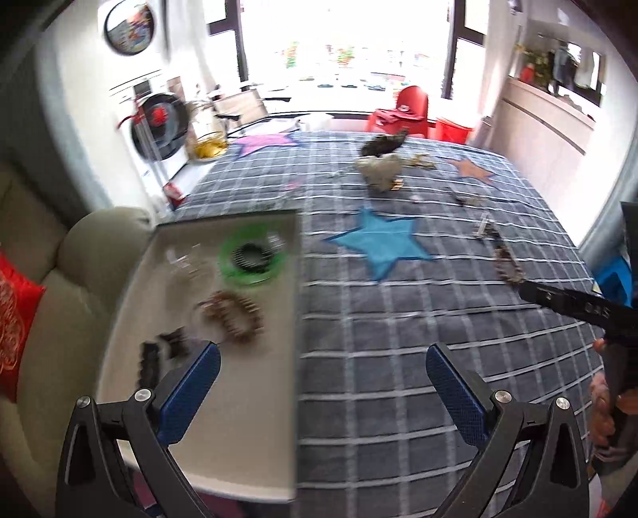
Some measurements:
distance from camera to the checked tablecloth @ (399, 359) - 20.7 cm.
distance from camera to the grey tray @ (255, 438) - 16.4 cm.
distance from camera to the surface at (162, 268) - 27.6 cm.
distance from camera to the washer @ (160, 124) - 117.6 cm.
